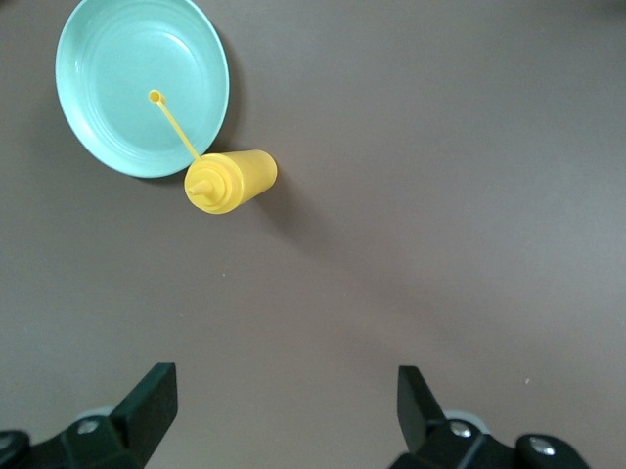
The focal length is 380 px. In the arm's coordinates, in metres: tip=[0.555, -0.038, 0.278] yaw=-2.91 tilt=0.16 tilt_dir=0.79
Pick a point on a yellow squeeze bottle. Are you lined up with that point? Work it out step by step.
Yellow squeeze bottle: pixel (222, 181)
Where the gripper would land: (336, 240)
Gap right in the image ~ -0.074 m
Gap up in the image ~ 0.075 m
Image right, in the arm's axes = (cos(yaw), sin(yaw)) = (cos(-2.91), sin(-2.91)) = (-0.973, -0.230)
Image up, in the arm's axes = (-sin(yaw), cos(yaw)) = (0.230, -0.973)
Move = gap right * image right + gap up * image up = -0.074 * (-0.973, -0.230) + 0.075 * (0.230, -0.973) = (0.089, -0.056) m
Goal = tip + move = (0.555, -0.038) + (0.089, -0.056) = (0.644, -0.094) m
Distance to move = sqrt(0.089**2 + (-0.056)**2) = 0.105 m
Lined up (within 0.02 m)? 0.105 >= 0.02, so no
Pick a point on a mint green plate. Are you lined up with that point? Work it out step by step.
Mint green plate: pixel (122, 49)
Where the gripper would land: (336, 240)
Gap right in the image ~ -0.234 m
Gap up in the image ~ 0.212 m
Image right, in the arm's axes = (cos(yaw), sin(yaw)) = (cos(-2.91), sin(-2.91)) = (-0.973, -0.230)
Image up, in the arm's axes = (-sin(yaw), cos(yaw)) = (0.230, -0.973)
Move = gap right * image right + gap up * image up = -0.234 * (-0.973, -0.230) + 0.212 * (0.230, -0.973) = (0.276, -0.152) m
Goal = tip + move = (0.555, -0.038) + (0.276, -0.152) = (0.831, -0.190) m
Distance to move = sqrt(0.276**2 + (-0.152)**2) = 0.315 m
Lined up (within 0.02 m)? 0.315 >= 0.02, so no
